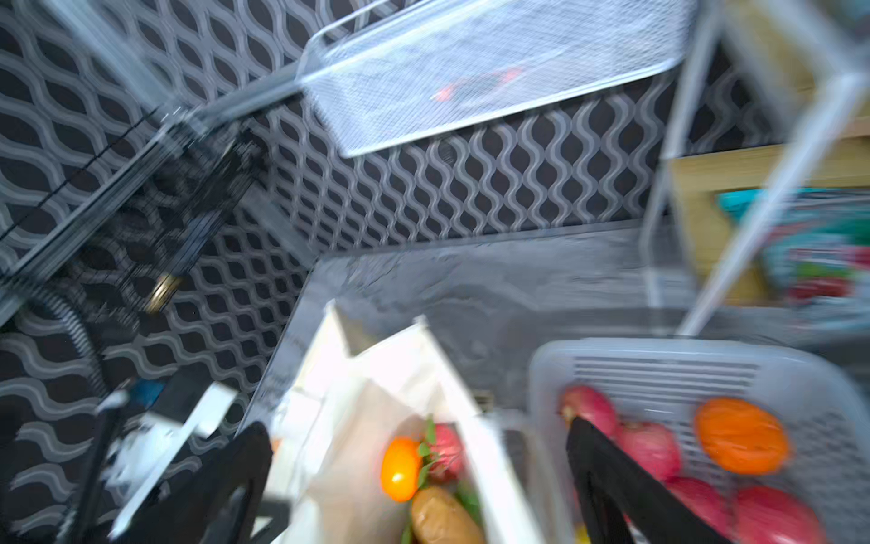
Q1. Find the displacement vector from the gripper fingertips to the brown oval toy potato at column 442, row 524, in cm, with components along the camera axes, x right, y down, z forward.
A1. 2.4, 19.9, 21.8

